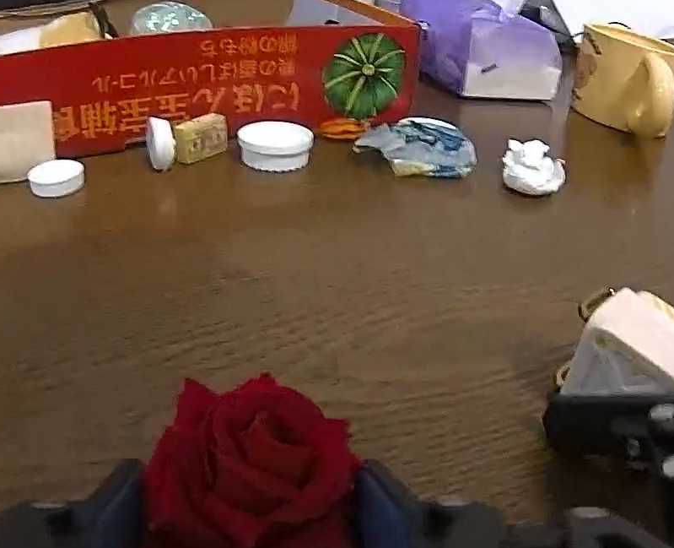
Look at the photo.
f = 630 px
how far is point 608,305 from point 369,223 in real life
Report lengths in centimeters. That's roughly 13.7 centimeters.
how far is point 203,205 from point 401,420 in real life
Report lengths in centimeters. That's roughly 16.0 centimeters.
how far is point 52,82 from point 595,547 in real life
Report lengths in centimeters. That's roughly 33.3 centimeters.
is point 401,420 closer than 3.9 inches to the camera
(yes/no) No
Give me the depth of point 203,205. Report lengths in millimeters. Depth: 303 millimeters.
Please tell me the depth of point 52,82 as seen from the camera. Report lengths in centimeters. Estimated at 31.1 centimeters.
